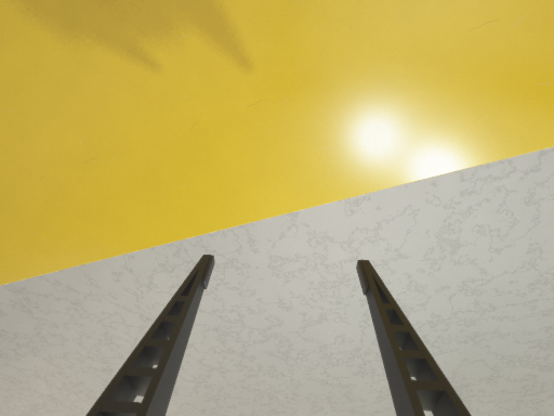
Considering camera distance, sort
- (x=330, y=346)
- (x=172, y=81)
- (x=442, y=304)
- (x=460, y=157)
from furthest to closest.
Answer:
(x=330, y=346) > (x=442, y=304) > (x=460, y=157) > (x=172, y=81)

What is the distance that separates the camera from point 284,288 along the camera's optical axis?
53.42 inches

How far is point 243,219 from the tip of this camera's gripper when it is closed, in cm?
19.2

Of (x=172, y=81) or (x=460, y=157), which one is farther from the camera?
(x=460, y=157)

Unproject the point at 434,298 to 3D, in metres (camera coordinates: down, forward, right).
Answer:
(0.448, 1.354, 0.781)

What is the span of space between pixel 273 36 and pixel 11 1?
0.20 m

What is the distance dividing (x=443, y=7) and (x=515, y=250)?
136.8 centimetres

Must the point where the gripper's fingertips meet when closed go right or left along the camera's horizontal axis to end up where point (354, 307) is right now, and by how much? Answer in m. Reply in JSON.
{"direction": "right", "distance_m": 0.397}

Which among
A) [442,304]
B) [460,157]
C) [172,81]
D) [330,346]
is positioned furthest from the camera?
[330,346]

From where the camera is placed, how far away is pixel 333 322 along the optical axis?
1489mm

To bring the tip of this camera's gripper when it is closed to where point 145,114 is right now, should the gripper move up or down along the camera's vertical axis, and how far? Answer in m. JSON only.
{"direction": "up", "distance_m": 0.108}

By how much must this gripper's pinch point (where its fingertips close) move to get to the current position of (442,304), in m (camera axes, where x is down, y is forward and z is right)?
(0.466, 1.258, 0.830)

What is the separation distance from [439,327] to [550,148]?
1014 mm

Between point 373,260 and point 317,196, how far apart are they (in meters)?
1.05

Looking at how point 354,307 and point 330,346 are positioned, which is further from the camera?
point 330,346

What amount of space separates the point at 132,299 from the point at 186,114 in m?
1.50

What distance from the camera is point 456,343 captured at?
155.5 cm

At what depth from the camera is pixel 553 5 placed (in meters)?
0.20

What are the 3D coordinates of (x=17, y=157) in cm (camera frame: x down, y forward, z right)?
(-5.1, 27.6, -26.2)

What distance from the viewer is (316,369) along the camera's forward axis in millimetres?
1768

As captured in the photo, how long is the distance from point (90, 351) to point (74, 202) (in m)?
1.97

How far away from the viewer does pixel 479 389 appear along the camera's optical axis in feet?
5.99

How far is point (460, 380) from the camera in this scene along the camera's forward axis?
177.4 centimetres

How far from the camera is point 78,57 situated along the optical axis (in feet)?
0.74

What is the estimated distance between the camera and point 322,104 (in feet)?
0.78

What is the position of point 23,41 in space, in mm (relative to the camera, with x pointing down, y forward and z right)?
(-134, 220, -204)

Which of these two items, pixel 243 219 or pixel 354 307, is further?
pixel 354 307
